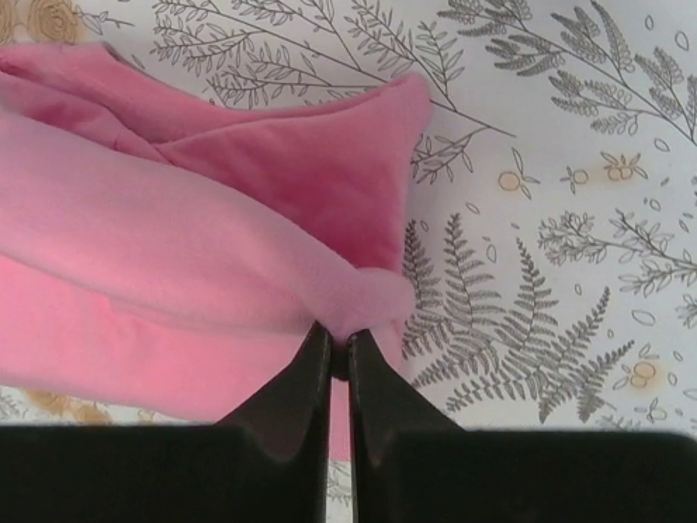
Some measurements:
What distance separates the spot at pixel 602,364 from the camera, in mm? 250mm
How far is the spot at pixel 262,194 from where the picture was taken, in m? 0.242m
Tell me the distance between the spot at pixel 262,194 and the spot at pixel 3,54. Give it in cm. 14.3cm
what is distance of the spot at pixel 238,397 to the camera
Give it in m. 0.257m
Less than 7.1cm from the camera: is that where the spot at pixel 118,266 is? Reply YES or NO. NO
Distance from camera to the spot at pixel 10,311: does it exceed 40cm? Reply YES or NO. NO
